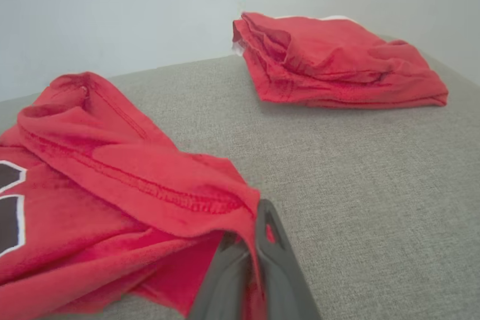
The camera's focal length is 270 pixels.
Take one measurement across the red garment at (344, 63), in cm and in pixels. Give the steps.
Actual span ≈ 16.2 cm
Endpoints: (243, 56), (431, 69)
Apparent span = √((431 − 243)² + (69 − 56)²) = 188 px
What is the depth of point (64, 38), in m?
0.455
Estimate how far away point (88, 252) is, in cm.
12.9
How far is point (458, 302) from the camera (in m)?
0.132
